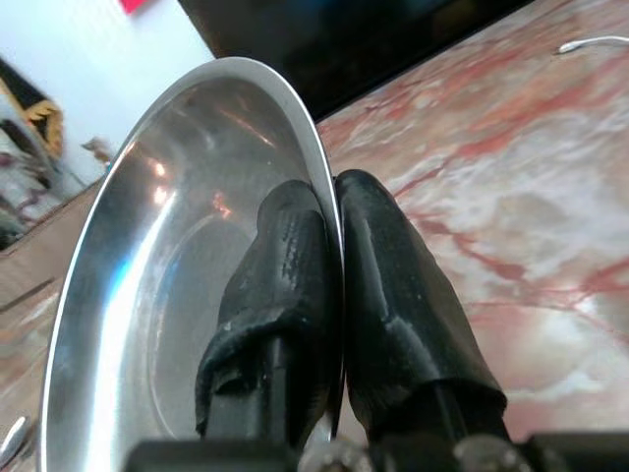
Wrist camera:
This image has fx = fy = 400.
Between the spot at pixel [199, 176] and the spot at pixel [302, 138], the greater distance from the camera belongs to the spot at pixel [199, 176].
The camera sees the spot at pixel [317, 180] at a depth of 86 mm.
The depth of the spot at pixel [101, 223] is 202 mm.
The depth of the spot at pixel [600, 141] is 303 mm.
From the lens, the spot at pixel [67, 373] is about 188 mm away.
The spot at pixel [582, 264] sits 229 mm from the camera.
